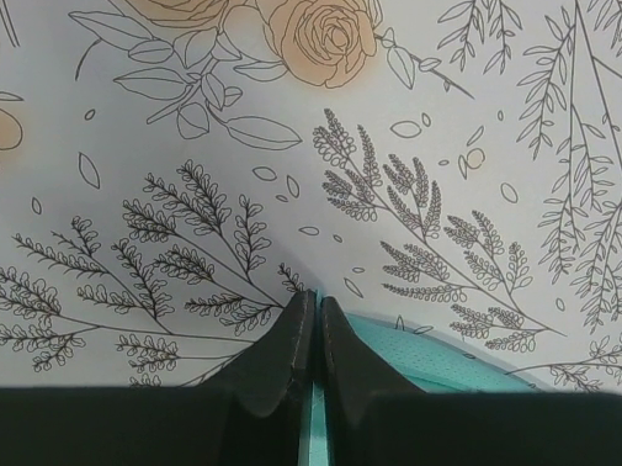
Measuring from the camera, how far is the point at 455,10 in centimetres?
12.9

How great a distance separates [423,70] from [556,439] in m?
0.12

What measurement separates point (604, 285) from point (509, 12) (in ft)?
0.32

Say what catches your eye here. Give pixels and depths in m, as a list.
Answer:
- teal cloth (452, 360): 0.164 m

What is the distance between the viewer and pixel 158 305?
5.73 inches

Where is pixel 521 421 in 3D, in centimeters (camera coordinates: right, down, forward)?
(1.4, 1.3, 3.2)

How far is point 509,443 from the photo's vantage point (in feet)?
0.10

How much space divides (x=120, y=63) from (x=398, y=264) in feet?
0.32

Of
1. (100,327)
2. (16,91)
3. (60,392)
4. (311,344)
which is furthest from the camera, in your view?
(100,327)

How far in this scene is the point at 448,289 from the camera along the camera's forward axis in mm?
156

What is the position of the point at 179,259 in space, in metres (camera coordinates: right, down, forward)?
(-0.038, 0.008, 0.142)

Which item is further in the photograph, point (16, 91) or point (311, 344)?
point (16, 91)

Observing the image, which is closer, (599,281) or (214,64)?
(214,64)

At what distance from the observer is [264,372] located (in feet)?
0.28

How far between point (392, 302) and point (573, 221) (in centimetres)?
6.4

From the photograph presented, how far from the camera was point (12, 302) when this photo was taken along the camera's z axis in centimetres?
14.0

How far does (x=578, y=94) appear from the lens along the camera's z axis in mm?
141

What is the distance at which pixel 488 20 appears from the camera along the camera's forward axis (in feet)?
0.43
